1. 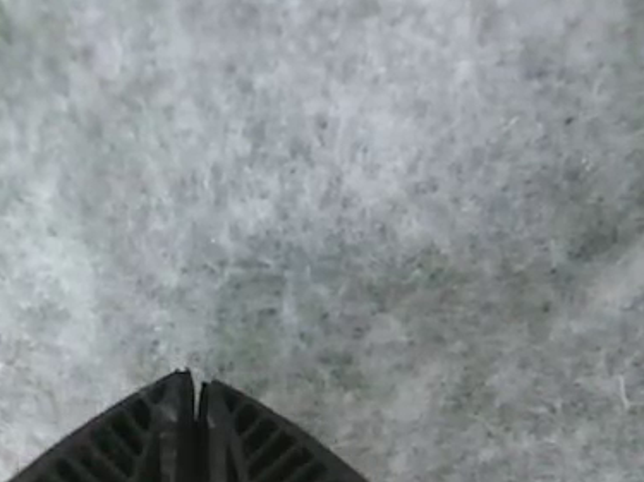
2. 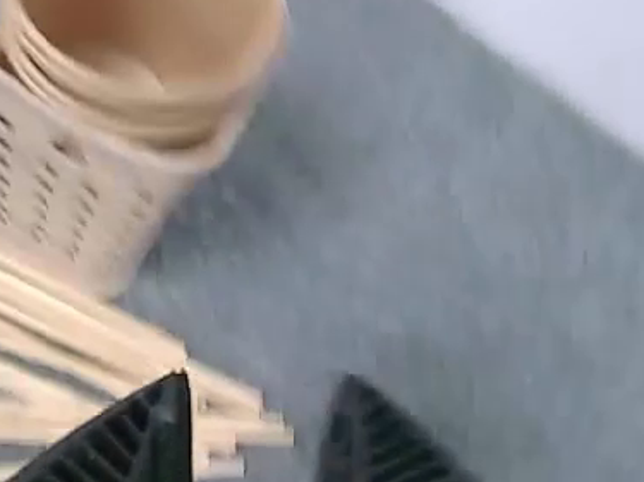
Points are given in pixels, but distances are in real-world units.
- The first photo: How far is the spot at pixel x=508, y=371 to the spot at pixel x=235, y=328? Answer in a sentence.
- The real-world distance between the spot at pixel x=508, y=371 and the spot at pixel x=235, y=328 is approximately 2 inches.
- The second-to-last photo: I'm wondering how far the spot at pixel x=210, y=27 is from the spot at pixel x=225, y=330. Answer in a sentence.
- The distance separating the spot at pixel x=225, y=330 and the spot at pixel x=210, y=27 is roughly 2 inches.
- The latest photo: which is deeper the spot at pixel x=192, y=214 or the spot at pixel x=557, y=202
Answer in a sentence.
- Seen from the camera, of the spot at pixel x=192, y=214 and the spot at pixel x=557, y=202 the further one is the spot at pixel x=557, y=202.
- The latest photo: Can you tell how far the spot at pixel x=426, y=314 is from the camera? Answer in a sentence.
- The distance from the camera to the spot at pixel x=426, y=314 comes out to 16 inches.
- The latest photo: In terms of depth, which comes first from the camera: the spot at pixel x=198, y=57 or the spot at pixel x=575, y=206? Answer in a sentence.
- Looking at the spot at pixel x=198, y=57 and the spot at pixel x=575, y=206, what sits nearer the lens is the spot at pixel x=198, y=57.
